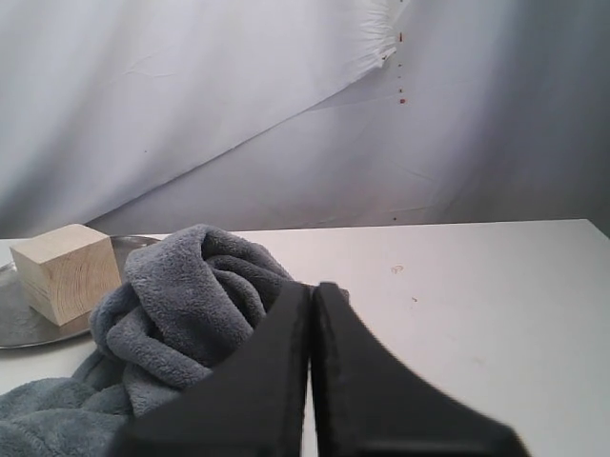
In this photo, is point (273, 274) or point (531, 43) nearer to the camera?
point (273, 274)

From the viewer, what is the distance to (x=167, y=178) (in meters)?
0.978

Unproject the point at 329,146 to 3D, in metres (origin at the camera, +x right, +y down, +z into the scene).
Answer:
(0.050, -0.125, 0.928)

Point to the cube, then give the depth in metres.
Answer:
(67, 272), 0.521 metres

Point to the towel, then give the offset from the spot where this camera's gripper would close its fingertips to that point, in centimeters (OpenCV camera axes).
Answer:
(180, 304), offset (-9.9, 4.1, 25.1)

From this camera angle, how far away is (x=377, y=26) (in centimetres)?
82.4

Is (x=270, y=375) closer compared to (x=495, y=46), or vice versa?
(x=270, y=375)

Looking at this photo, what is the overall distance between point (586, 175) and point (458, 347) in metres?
0.620

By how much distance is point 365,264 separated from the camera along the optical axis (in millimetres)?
604

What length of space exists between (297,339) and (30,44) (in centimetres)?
98.8

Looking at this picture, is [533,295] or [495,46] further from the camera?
[495,46]

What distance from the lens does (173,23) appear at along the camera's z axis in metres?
0.856

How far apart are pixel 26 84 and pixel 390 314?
0.818 meters

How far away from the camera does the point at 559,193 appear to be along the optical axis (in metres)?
0.906

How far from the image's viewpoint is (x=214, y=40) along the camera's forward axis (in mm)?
864

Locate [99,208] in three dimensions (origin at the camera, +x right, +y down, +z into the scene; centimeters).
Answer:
(-43.6, -0.3, 100.9)

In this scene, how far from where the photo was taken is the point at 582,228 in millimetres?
661

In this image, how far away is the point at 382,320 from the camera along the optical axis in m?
0.488

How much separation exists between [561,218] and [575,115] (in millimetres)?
201
